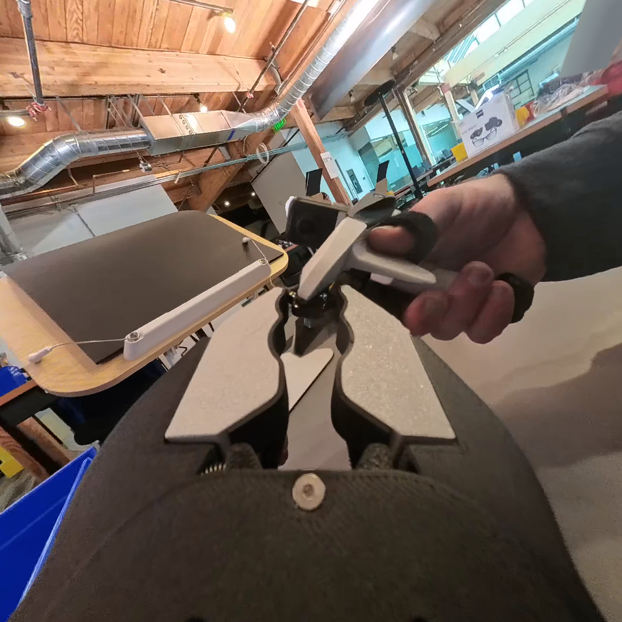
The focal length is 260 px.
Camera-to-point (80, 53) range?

8.0 feet

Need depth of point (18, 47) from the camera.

7.1 feet

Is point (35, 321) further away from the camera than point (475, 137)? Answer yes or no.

No

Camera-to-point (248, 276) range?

1.2 feet

